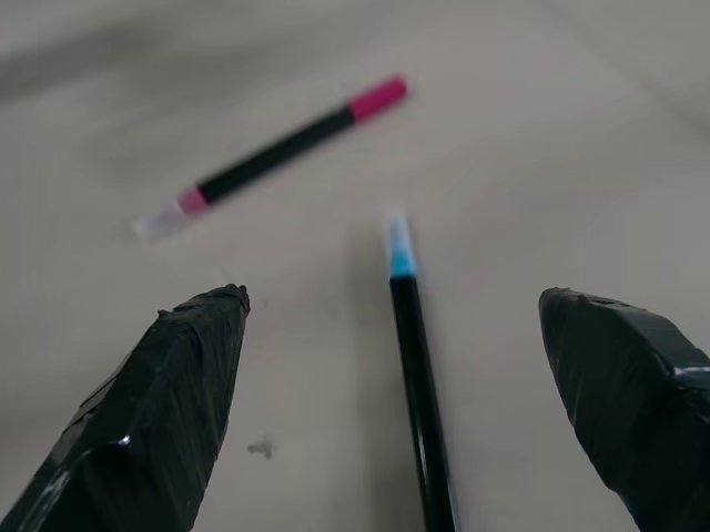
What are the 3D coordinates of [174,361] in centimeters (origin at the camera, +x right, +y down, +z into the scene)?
(-2.7, 1.5, 6.7)

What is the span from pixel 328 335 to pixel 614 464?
0.097 m

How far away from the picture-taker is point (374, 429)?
5.35 inches

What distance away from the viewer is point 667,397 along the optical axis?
61mm

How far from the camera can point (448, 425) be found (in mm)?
130

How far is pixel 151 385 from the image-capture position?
6.2cm

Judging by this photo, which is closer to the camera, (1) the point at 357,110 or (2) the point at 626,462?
(2) the point at 626,462

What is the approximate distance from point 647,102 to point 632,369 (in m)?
0.182

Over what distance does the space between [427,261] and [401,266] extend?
0.010m

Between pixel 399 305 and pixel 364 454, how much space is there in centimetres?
5.1

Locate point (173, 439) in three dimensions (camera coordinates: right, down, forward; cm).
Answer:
(-2.6, 2.6, 6.5)

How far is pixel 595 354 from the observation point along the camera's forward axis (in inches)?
3.05

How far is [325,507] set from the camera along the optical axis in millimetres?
124

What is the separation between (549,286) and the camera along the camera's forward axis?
0.142 meters

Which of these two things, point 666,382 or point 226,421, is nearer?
point 666,382

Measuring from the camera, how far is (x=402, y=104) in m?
0.219

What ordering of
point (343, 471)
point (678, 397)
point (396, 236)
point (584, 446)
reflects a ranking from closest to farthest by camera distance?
point (678, 397)
point (584, 446)
point (343, 471)
point (396, 236)

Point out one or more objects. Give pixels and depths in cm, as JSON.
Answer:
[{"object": "blue pen", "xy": [416, 365], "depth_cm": 14.1}]
